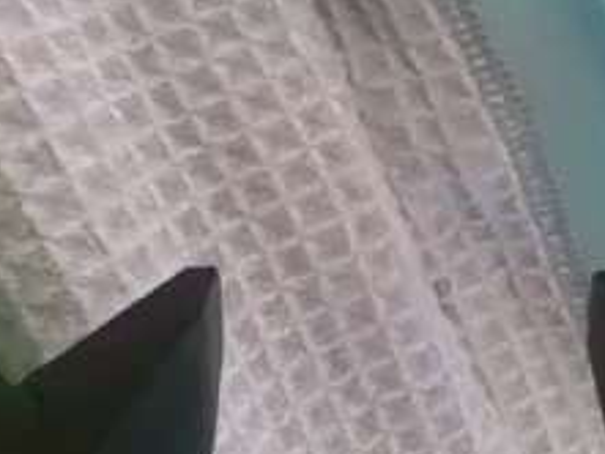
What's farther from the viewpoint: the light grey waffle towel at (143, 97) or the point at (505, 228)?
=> The point at (505, 228).
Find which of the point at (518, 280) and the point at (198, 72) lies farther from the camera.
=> The point at (518, 280).
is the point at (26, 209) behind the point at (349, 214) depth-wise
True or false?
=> False.
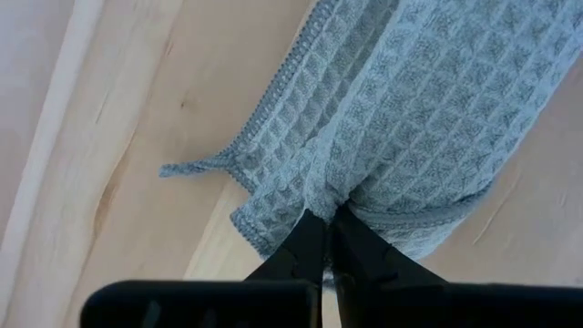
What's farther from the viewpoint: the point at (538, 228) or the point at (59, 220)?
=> The point at (59, 220).
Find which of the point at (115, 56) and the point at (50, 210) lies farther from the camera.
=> The point at (50, 210).
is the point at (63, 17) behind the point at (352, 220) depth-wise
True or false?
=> True.
